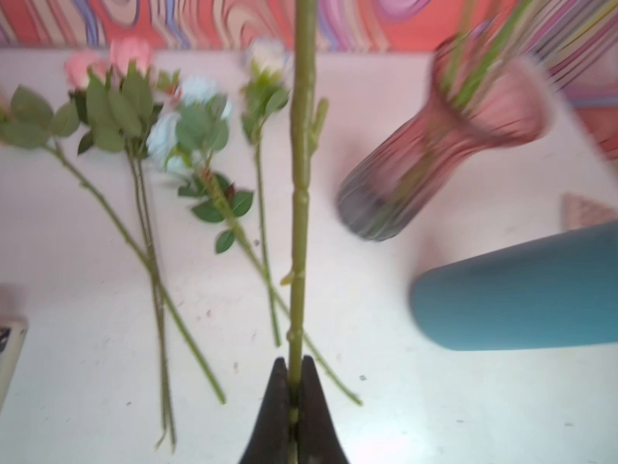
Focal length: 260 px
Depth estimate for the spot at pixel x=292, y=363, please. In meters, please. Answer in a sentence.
I'd estimate 0.089 m.
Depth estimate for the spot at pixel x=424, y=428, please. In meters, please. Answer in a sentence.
I'd estimate 0.318 m.
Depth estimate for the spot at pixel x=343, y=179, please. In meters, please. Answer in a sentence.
I'd estimate 0.416 m.
